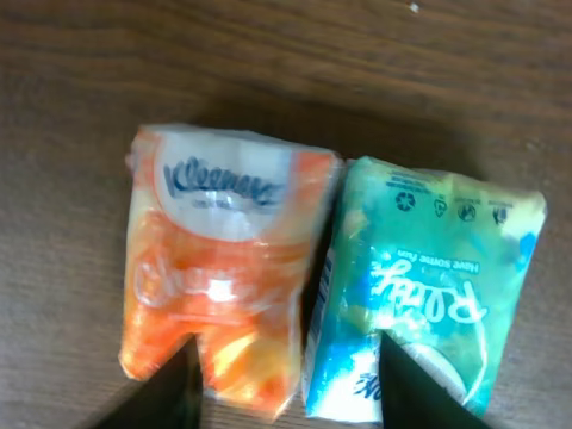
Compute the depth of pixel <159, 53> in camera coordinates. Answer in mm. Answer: 120
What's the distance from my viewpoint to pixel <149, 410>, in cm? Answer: 6.0
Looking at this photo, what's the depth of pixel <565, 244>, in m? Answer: 0.130
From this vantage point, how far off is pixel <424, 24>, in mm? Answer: 118
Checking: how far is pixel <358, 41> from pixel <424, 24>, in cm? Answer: 2.1
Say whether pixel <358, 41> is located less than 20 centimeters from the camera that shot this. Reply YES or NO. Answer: YES.
